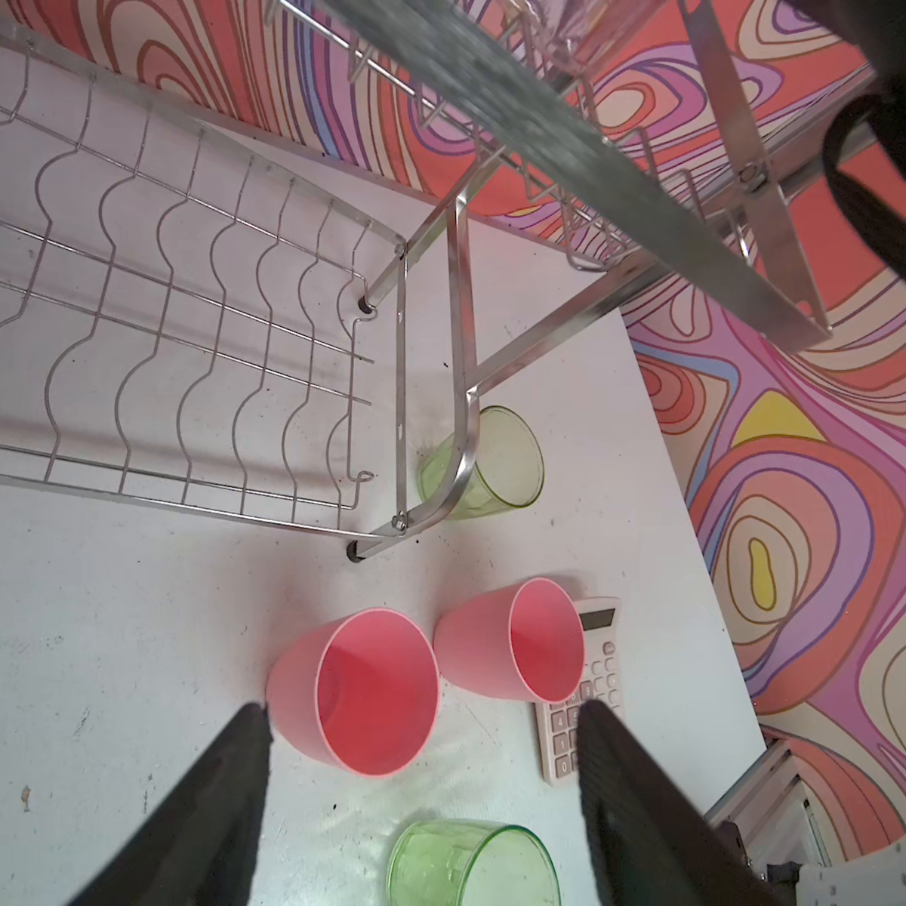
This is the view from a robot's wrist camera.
Distance of the translucent green cup at (457, 863) from the lens? Answer in a sentence. Answer: From where the picture was taken, the translucent green cup at (457, 863) is about 29.6cm away.
The translucent green cup at (457, 863) - right of the hand or not? Answer: yes
how much left or right till im lined up with the pink cup at (507, 643)
Answer in a sentence. Answer: The left-right offset of the pink cup at (507, 643) with respect to the end effector is 6.0cm to the right.
Is the silver dish rack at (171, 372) sitting left or right of the fingertips? Answer in a sentence. Answer: Relative to my fingers, the silver dish rack is on my left.
For alignment with the translucent green cup at (457, 863), how much vertical motion in the tool frame does the gripper need? Answer in a sentence. Answer: The up/down move of the end effector in its own frame that lines it up with the translucent green cup at (457, 863) is 24.9cm down.
What's the depth to the pink cup at (507, 643)? Answer in a sentence. Answer: The pink cup at (507, 643) appears at a camera distance of 34.2cm.
